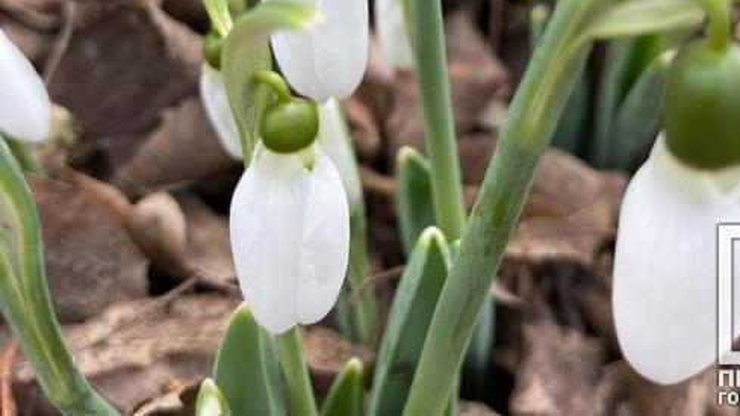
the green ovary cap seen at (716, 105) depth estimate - 11 centimeters.
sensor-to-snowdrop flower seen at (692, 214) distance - 11 centimeters.
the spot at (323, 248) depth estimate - 13 centimeters.
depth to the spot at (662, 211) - 11 centimeters.
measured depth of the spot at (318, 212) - 13 centimeters.
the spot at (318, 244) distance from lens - 13 centimeters.
